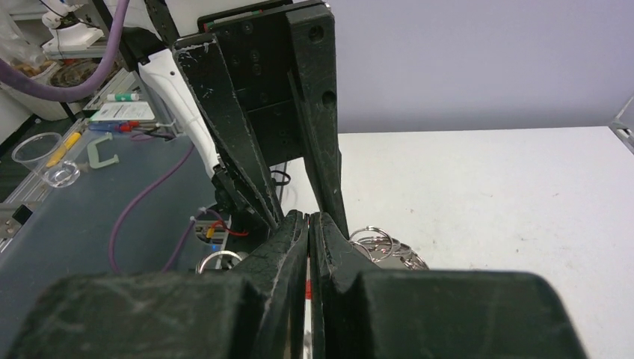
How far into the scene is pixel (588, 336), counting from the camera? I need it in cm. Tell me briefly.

The camera sees pixel (588, 336) at a depth of 43.1 centimetres.

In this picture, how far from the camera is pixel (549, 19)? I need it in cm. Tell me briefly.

From the viewpoint of this photo, pixel (549, 19) is 59.3 centimetres away.

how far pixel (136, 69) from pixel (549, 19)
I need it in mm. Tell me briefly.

The straight-line distance between pixel (136, 69) and pixel (549, 19) is 720 millimetres.

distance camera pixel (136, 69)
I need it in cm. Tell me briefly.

Seen from the camera, pixel (136, 69) lies at a depth of 47.3 centimetres.

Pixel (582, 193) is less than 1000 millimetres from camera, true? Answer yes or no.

Yes.

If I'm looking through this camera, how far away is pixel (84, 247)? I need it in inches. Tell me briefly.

Relative to the camera, pixel (84, 247) sits at a depth of 23.0 inches.

